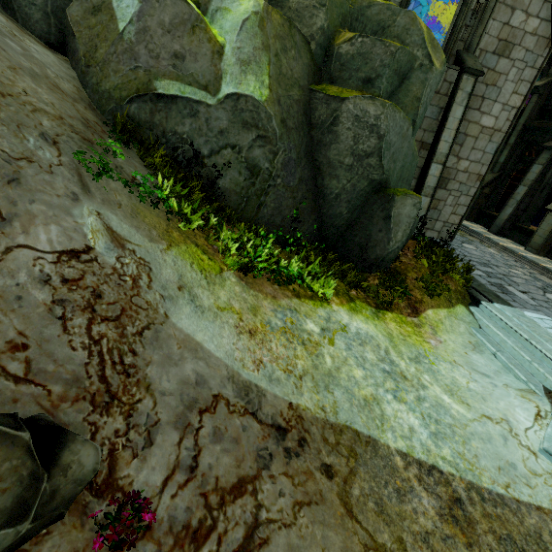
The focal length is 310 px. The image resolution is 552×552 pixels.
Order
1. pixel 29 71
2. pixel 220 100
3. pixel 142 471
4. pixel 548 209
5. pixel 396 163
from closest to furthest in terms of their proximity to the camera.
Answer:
pixel 142 471 → pixel 29 71 → pixel 220 100 → pixel 396 163 → pixel 548 209

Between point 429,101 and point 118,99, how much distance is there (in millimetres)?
8074

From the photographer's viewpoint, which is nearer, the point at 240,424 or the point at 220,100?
the point at 240,424

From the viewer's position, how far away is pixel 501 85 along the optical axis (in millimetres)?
11186

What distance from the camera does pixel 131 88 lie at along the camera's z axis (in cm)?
574

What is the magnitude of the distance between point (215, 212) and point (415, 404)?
5011 millimetres

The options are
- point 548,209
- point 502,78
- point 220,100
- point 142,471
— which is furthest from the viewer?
point 548,209

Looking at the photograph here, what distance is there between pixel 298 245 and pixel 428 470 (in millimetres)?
4609

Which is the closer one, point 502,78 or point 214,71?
point 214,71

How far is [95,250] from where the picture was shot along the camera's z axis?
12.3 feet

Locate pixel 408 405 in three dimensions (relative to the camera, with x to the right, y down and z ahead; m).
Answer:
(2.20, 2.15, 5.25)

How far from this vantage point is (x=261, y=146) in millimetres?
6610

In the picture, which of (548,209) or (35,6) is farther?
(548,209)

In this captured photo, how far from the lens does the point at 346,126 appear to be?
724 centimetres

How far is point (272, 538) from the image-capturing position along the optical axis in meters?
3.07

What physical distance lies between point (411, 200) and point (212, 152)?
5068mm

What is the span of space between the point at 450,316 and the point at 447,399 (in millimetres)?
2900

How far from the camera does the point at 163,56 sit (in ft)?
19.1

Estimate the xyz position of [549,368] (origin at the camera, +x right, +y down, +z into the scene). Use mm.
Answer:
(5624, 1892, 6548)

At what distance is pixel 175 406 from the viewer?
331 centimetres

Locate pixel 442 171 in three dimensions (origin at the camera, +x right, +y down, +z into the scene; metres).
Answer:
(6.02, -3.80, 11.25)

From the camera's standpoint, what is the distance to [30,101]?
4219 mm

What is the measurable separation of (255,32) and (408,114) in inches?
178
